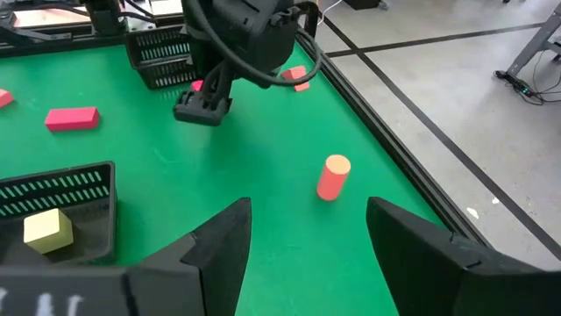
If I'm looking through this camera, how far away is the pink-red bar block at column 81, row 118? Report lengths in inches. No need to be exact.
16
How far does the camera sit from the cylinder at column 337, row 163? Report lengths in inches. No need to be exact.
13
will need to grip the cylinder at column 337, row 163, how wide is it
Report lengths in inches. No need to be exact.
1
